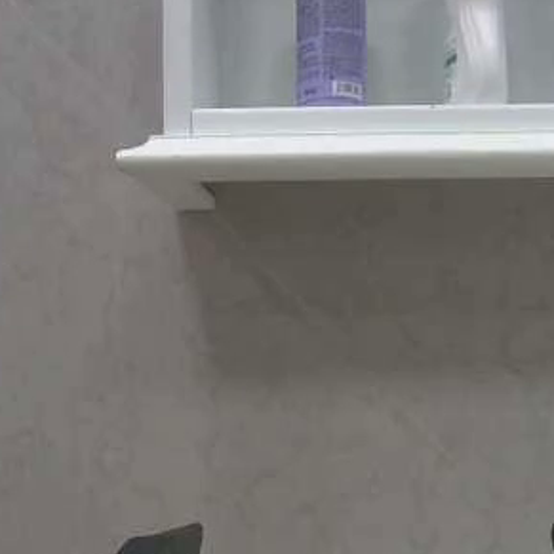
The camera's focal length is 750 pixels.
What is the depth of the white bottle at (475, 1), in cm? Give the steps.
True span ≈ 3.5 cm
Endpoints: (448, 2), (504, 1)
Span in pixels = √((504 − 448)² + (2 − 1)²) = 56 px
Distance = focal length × true span ÷ span in pixels = 750 × 3.5 ÷ 56 = 46.9 cm
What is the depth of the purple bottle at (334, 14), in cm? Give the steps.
True span ≈ 4.1 cm
Endpoints: (297, 14), (364, 14)
Span in pixels = 364 − 297 = 67 px
Distance = focal length × true span ÷ span in pixels = 750 × 4.1 ÷ 67 = 45.9 cm
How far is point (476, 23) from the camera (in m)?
0.463
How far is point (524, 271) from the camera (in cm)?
53.8
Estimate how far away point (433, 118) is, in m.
0.435
